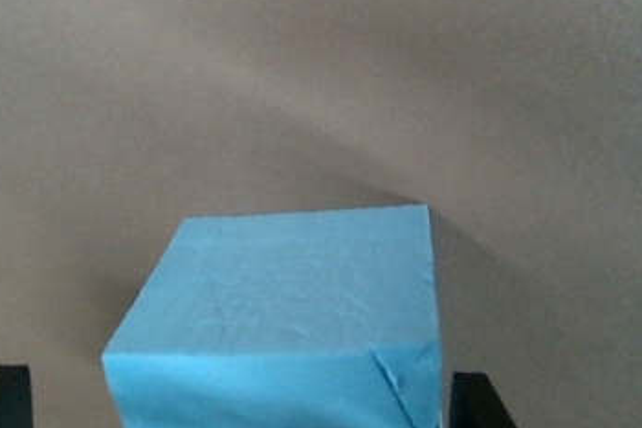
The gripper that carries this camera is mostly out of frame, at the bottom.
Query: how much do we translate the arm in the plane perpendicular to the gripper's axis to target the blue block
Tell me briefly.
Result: Roughly 0 inches to the right and 1 inch up.
